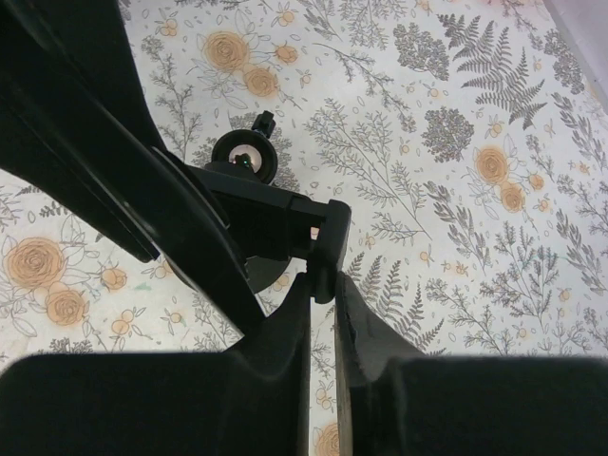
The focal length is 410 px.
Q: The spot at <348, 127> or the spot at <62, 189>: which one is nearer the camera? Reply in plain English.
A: The spot at <62, 189> is in front.
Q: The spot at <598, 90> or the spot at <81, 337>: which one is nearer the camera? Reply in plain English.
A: The spot at <81, 337> is in front.
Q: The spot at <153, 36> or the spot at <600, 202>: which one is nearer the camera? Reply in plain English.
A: The spot at <153, 36> is in front.
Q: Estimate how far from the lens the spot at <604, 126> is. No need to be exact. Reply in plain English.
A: That's 46 centimetres.
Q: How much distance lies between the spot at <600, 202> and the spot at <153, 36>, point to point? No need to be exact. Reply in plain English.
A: 50 centimetres
